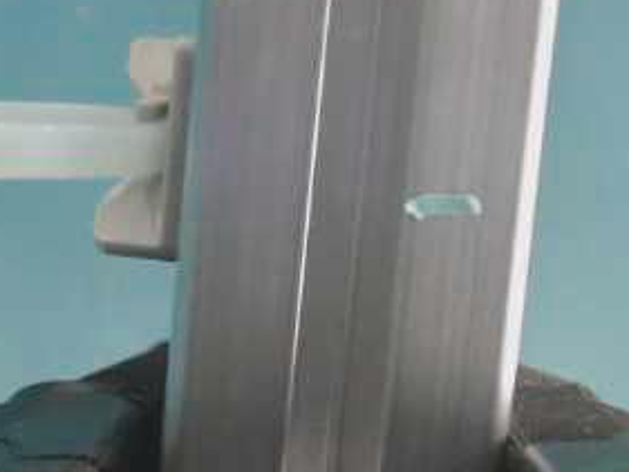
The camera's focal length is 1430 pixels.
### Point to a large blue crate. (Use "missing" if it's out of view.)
missing

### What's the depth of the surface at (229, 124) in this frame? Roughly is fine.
roughly 4 inches

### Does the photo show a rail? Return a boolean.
true

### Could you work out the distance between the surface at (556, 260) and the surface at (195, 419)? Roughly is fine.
roughly 16 inches

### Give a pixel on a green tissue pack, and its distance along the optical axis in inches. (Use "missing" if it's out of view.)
missing

